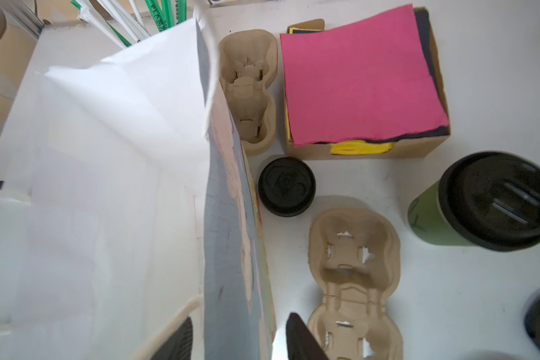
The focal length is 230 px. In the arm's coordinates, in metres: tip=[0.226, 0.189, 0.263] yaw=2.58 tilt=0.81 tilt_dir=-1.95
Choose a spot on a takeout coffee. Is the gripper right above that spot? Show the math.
Takeout coffee: pixel (481, 206)
Where the gripper would land: (269, 291)
Error right in the picture ≈ 0.201 m
Error up in the picture ≈ 0.072 m
Picture right, in the arm's axes = (cos(yaw), sin(yaw)) = (cos(2.58), sin(2.58)) = (-0.846, 0.533)
Picture up, in the arm's axes = (-sin(yaw), cos(yaw)) = (-0.533, -0.846)
Move = error right × picture right + error up × picture up = 0.201 × (-0.846, 0.533) + 0.072 × (-0.533, -0.846) = (-0.208, 0.046) m
Target = tip + move = (0.226, 0.189) + (-0.208, 0.046) = (0.018, 0.235) m
Distance to move = √((-0.208)² + 0.046²) = 0.213 m
Lined up (within 0.02 m)? 0.213 ≥ 0.02, so no
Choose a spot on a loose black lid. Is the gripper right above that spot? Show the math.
Loose black lid: pixel (287, 185)
Where the gripper would land: (269, 291)
Error right in the picture ≈ 0.036 m
Error up in the picture ≈ 0.140 m
Picture right, in the arm's axes = (cos(yaw), sin(yaw)) = (cos(2.58), sin(2.58)) = (-0.846, 0.533)
Picture up, in the arm's axes = (-sin(yaw), cos(yaw)) = (-0.533, -0.846)
Move = error right × picture right + error up × picture up = 0.036 × (-0.846, 0.533) + 0.140 × (-0.533, -0.846) = (-0.105, -0.099) m
Target = tip + move = (0.226, 0.189) + (-0.105, -0.099) = (0.121, 0.090) m
Distance to move = √((-0.105)² + (-0.099)²) = 0.144 m
Lined up (within 0.02 m)? 0.144 ≥ 0.02, so no
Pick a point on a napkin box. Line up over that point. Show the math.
Napkin box: pixel (410, 148)
Where the gripper would land: (269, 291)
Error right in the picture ≈ 0.206 m
Error up in the picture ≈ 0.177 m
Picture right, in the arm's axes = (cos(yaw), sin(yaw)) = (cos(2.58), sin(2.58)) = (-0.846, 0.533)
Picture up, in the arm's axes = (-sin(yaw), cos(yaw)) = (-0.533, -0.846)
Move = error right × picture right + error up × picture up = 0.206 × (-0.846, 0.533) + 0.177 × (-0.533, -0.846) = (-0.269, -0.040) m
Target = tip + move = (0.226, 0.189) + (-0.269, -0.040) = (-0.043, 0.149) m
Distance to move = √((-0.269)² + (-0.040)²) = 0.272 m
Lined up already (within 0.02 m)? 0.272 ≥ 0.02, so no
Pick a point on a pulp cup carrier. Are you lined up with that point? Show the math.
Pulp cup carrier: pixel (356, 273)
Where the gripper would land: (269, 291)
Error right in the picture ≈ 0.121 m
Error up in the picture ≈ 0.022 m
Picture right, in the arm's axes = (cos(yaw), sin(yaw)) = (cos(2.58), sin(2.58)) = (-0.846, 0.533)
Picture up, in the arm's axes = (-sin(yaw), cos(yaw)) = (-0.533, -0.846)
Move = error right × picture right + error up × picture up = 0.121 × (-0.846, 0.533) + 0.022 × (-0.533, -0.846) = (-0.114, 0.046) m
Target = tip + move = (0.226, 0.189) + (-0.114, 0.046) = (0.112, 0.235) m
Distance to move = √((-0.114)² + 0.046²) = 0.123 m
Lined up (within 0.02 m)? 0.123 ≥ 0.02, so no
